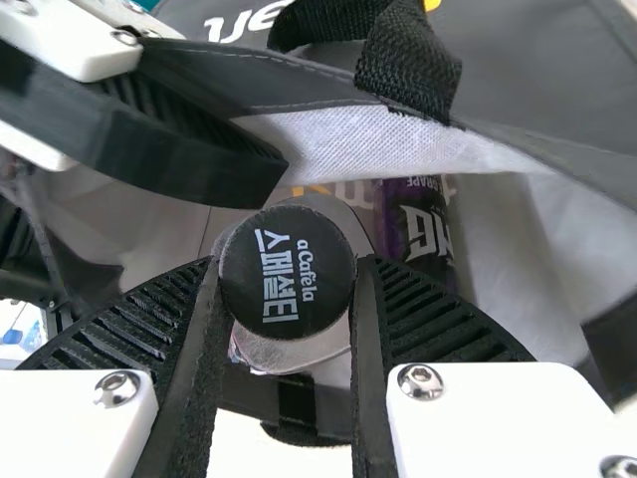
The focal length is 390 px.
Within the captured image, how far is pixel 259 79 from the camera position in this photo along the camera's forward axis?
0.13m

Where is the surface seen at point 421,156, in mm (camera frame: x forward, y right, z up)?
(144, 38, 30)

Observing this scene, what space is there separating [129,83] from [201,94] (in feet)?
0.08

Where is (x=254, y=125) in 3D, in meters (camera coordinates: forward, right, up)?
(0.145, -0.024, 0.042)

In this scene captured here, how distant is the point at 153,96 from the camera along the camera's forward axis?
0.396ft

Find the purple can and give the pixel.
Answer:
(418,229)

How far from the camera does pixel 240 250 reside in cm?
10.6

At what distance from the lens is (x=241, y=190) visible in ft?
0.45

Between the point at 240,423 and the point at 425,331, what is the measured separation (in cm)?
30.1

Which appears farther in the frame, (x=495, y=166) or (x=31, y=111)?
(x=495, y=166)

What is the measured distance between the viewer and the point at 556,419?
0.189 feet

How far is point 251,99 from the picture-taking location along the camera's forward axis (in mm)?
140

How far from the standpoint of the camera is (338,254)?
107mm

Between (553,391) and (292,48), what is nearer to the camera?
(553,391)

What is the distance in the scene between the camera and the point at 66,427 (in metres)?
0.06

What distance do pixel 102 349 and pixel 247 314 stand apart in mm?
37

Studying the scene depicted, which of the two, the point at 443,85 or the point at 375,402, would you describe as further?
the point at 443,85

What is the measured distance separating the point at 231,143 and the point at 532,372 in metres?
0.11
